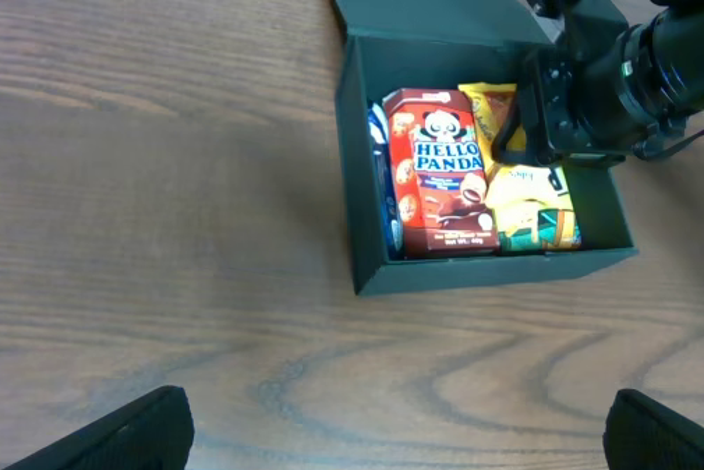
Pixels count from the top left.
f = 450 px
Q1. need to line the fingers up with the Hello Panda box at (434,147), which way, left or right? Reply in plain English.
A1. For the Hello Panda box at (434,147), it's right.

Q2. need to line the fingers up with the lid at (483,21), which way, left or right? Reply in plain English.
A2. For the lid, it's right.

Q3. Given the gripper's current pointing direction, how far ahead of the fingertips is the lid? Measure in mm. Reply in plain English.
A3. Estimated 373 mm.

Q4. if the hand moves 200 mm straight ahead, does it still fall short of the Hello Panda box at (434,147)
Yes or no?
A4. Yes.

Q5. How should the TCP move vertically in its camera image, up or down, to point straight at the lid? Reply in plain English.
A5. Up.

